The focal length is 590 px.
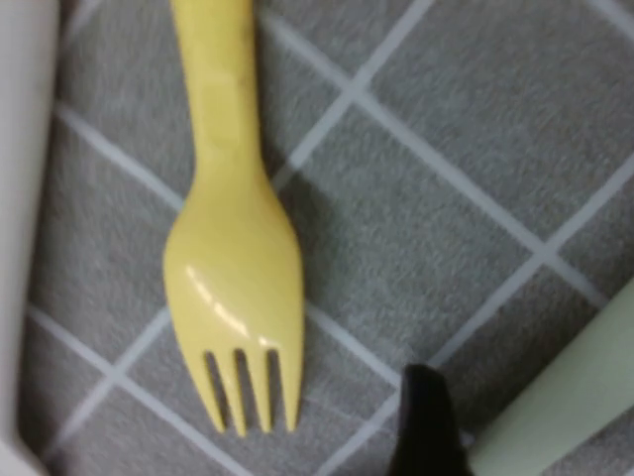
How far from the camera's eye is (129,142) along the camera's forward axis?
10.6 cm

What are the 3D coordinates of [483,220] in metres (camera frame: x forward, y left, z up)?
(0.107, -0.031, 0.004)

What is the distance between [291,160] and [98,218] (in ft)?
0.123

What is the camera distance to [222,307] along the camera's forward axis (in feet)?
0.333

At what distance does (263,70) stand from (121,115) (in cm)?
2.6

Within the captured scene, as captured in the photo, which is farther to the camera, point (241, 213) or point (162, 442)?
point (162, 442)

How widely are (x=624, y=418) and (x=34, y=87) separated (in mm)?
126

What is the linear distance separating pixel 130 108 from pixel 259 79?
0.076 ft

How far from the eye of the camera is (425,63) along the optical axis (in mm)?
100

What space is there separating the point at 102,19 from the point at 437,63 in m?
0.057

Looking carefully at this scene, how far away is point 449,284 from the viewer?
0.364 ft

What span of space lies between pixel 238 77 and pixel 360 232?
35 millimetres

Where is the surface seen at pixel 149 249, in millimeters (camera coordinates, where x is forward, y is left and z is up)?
(111, 30, -1)

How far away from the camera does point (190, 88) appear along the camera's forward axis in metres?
0.098

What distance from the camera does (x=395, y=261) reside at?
4.32 inches

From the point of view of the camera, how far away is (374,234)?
4.28 inches

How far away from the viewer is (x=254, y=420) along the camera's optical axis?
0.120m

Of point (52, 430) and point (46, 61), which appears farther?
point (52, 430)

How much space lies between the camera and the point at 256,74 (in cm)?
10.2

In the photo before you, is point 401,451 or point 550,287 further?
point 550,287

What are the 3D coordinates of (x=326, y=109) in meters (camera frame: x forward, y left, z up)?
(0.103, -0.003, 0.023)
